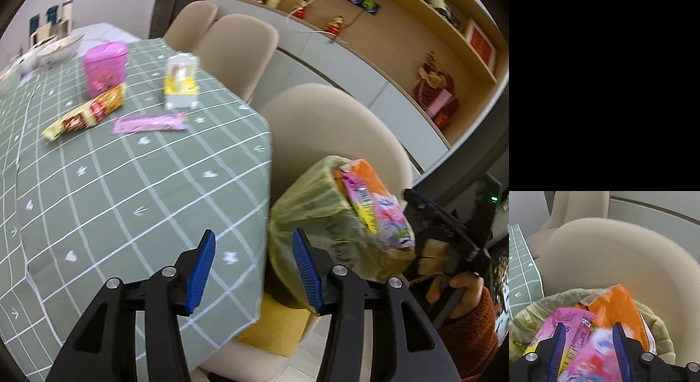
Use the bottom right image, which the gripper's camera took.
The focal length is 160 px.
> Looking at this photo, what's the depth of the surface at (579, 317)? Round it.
0.20 metres
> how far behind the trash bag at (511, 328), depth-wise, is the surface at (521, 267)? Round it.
0.20 metres
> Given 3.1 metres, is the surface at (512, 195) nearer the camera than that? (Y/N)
Y
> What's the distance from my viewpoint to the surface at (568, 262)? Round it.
0.30 metres
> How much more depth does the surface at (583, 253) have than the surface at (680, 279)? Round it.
0.09 metres
